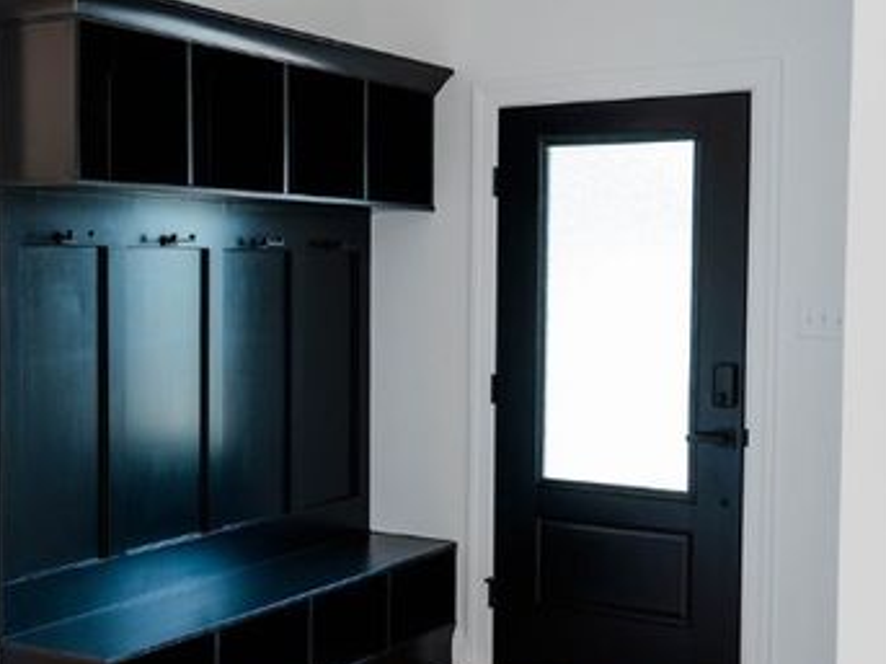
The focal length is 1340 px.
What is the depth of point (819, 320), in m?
4.258
